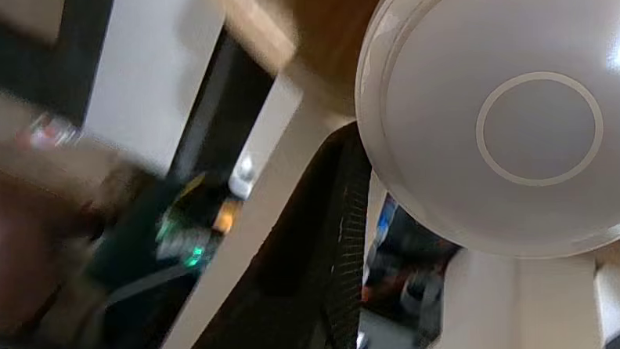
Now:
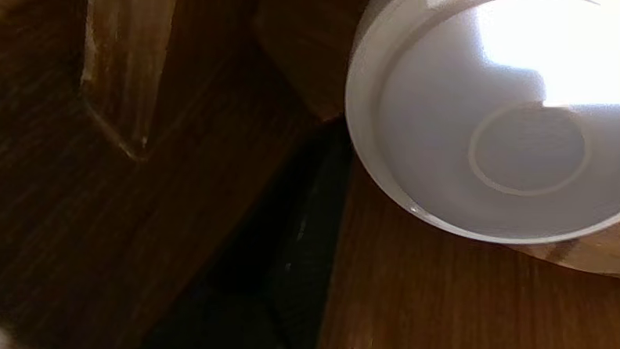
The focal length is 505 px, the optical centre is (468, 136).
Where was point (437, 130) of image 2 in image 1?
moved
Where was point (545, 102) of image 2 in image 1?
moved
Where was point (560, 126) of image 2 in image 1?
moved
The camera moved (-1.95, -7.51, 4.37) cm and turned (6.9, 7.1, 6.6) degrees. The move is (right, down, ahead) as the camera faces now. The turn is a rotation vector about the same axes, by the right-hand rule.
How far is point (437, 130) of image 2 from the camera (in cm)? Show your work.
Same point in image 1: it moved, so can't triangulate
Estimated depth ≈ 9.9 cm
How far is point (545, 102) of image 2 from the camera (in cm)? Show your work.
Same point in image 1: it moved, so can't triangulate
Estimated depth ≈ 9.5 cm
